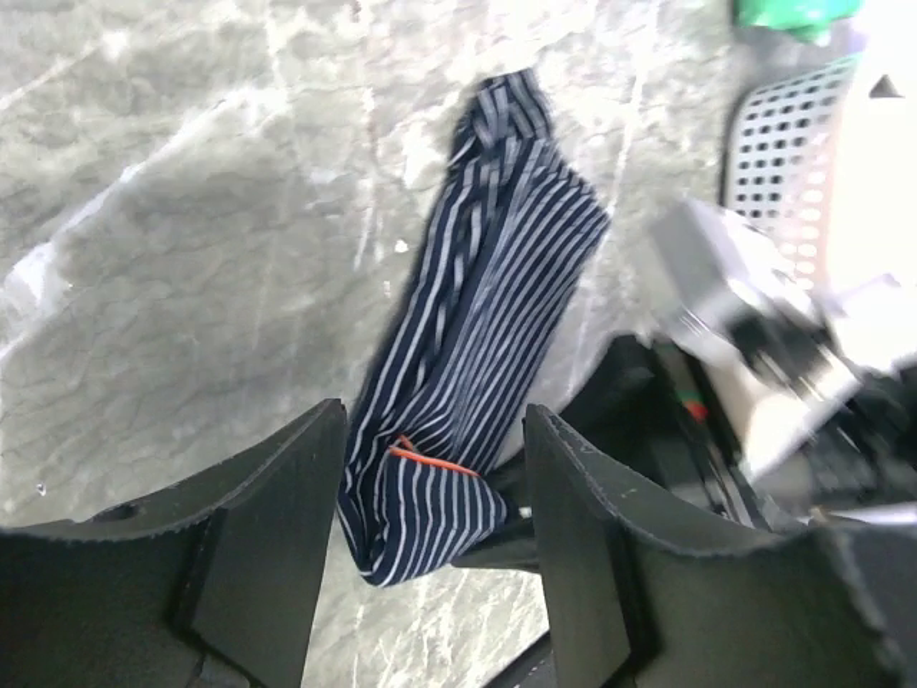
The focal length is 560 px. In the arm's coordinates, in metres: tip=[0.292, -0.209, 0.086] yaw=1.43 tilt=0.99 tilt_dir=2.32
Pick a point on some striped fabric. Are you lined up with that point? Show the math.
Striped fabric: pixel (517, 222)
Where the gripper would land, going straight down: (294, 367)
Offset right in the picture ≈ 0.114 m
Offset up in the picture ≈ 0.056 m
Picture right, in the arm's axes = (cos(yaw), sin(yaw)) = (cos(1.43), sin(1.43)) = (0.140, 0.990)
Picture up, in the arm's axes = (-sin(yaw), cos(yaw)) = (-0.990, 0.140)
Move = offset right · picture right + offset up · picture up = 0.114 · (0.140, 0.990) + 0.056 · (-0.990, 0.140) = (-0.039, 0.121) m
New position = tip + move = (0.292, -0.209) + (-0.039, 0.121) = (0.253, -0.088) m
Distance to move = √((-0.039)² + 0.121²) = 0.127 m
Lined up (within 0.02 m)? 0.127 ≥ 0.02, so no
